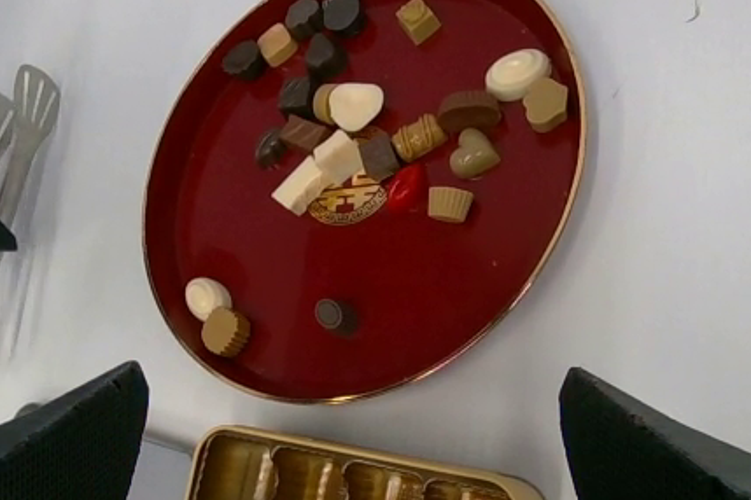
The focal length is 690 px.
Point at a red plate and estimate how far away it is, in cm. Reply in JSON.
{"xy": [428, 284], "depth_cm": 39.6}
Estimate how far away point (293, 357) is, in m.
0.423
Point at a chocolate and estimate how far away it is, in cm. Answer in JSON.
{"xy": [343, 13], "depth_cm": 46.2}
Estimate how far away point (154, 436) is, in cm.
45.8
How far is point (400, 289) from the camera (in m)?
0.403
